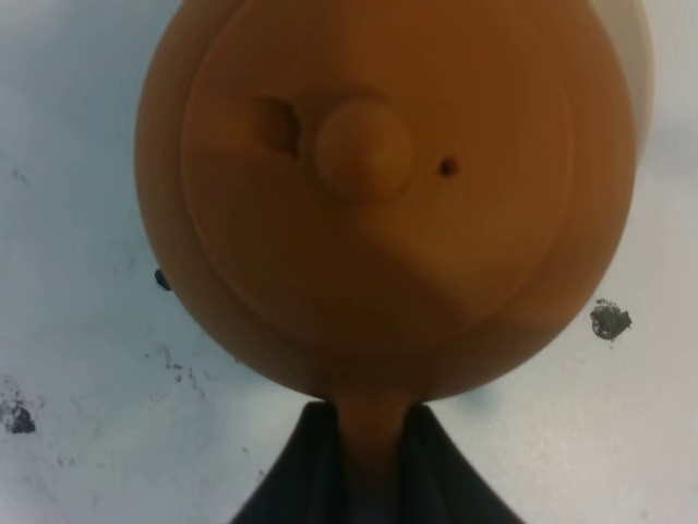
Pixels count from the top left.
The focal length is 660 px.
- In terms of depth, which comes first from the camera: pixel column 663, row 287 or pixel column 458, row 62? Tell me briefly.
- Pixel column 458, row 62 is closest.
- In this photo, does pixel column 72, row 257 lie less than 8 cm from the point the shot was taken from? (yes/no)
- No.
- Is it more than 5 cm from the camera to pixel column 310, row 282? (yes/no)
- Yes.
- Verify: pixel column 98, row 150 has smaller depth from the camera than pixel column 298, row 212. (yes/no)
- No.
